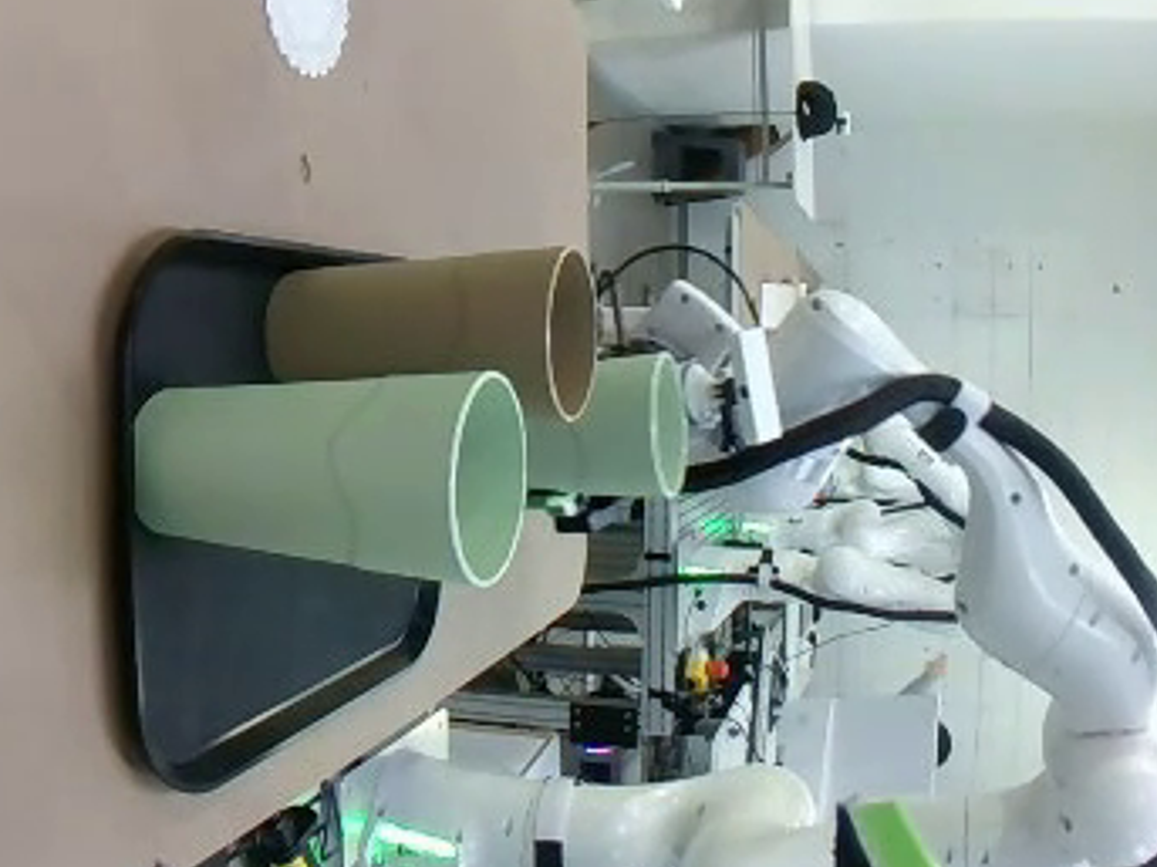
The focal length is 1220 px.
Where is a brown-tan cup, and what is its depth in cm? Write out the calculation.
Position in the image: (470, 312)
Edges: (268, 335), (595, 335)
Size in pixels = 595 − 268 = 327 px
True size ≈ 16.3 cm
Distance from the camera = focal length × true size / size in pixels = 1220 × 16.3 / 327 = 60.8 cm
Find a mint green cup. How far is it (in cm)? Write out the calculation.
Position in the image: (629, 443)
Edges: (608, 362), (608, 494)
Size in pixels = 494 − 362 = 132 px
True size ≈ 7.0 cm
Distance from the camera = focal length × true size / size in pixels = 1220 × 7.0 / 132 = 64.7 cm
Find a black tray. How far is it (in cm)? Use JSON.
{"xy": [247, 646], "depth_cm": 60.6}
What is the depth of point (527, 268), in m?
0.553
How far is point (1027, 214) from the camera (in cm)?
459.1
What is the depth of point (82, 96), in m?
0.453
